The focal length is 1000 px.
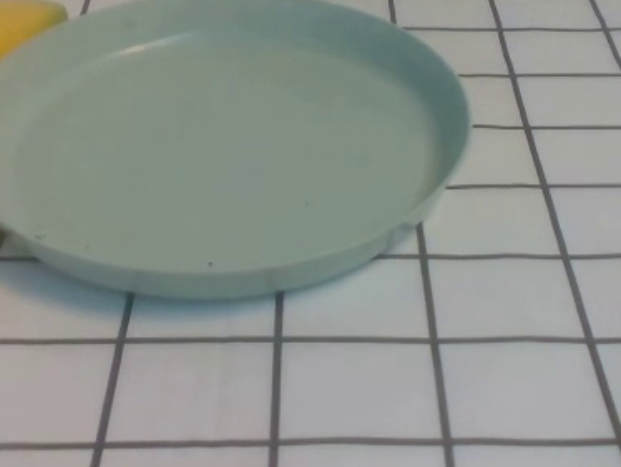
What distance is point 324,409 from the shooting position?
290mm

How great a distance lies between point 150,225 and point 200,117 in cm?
7.1

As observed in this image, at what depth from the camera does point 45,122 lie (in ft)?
1.318

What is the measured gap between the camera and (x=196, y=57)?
44.4 centimetres

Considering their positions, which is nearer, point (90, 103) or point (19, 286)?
point (19, 286)

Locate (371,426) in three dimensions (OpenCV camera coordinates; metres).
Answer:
(0.017, 0.055, 0.285)

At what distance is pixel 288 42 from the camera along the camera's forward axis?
0.450 metres

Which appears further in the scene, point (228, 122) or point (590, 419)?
point (228, 122)

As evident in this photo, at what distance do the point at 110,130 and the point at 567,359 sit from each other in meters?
0.199

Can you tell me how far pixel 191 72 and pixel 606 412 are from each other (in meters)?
0.233

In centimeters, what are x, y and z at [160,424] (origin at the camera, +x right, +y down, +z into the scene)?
(-4.3, 5.4, 28.6)

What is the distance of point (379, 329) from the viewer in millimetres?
316

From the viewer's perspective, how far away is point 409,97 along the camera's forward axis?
1.364 feet

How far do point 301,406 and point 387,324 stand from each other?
1.72 inches

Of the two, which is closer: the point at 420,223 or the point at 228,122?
the point at 420,223

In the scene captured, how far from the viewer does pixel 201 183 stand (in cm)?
37.3

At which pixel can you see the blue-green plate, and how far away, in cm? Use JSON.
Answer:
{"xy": [213, 140], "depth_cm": 39.5}

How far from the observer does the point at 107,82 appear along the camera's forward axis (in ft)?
1.396
